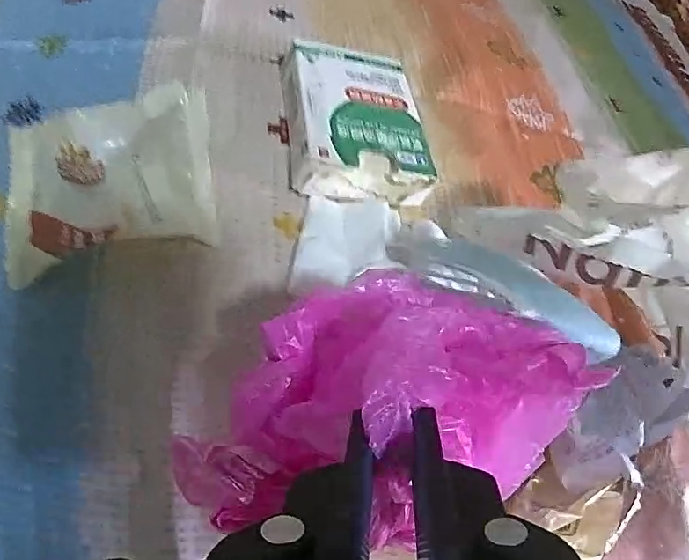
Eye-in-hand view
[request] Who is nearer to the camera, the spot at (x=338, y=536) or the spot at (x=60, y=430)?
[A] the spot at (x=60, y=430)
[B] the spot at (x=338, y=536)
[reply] [B]
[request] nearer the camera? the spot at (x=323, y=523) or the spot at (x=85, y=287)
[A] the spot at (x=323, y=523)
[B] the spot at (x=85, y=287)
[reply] [A]
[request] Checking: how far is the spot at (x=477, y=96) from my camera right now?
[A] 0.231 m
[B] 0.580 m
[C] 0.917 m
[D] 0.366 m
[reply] [D]
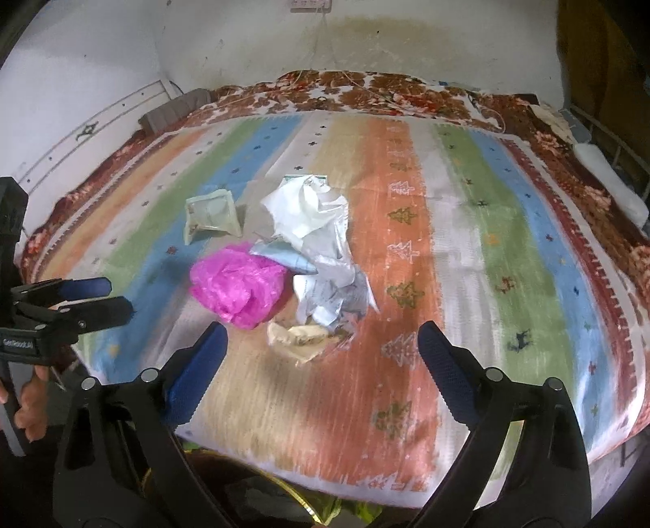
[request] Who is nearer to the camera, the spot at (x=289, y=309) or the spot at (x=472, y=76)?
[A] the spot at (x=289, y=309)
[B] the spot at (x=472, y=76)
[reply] [A]
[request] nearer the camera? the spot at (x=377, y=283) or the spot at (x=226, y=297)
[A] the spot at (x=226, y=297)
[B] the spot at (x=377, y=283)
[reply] [A]
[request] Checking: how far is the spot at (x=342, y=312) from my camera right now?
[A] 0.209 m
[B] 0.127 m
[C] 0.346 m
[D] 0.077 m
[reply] [A]
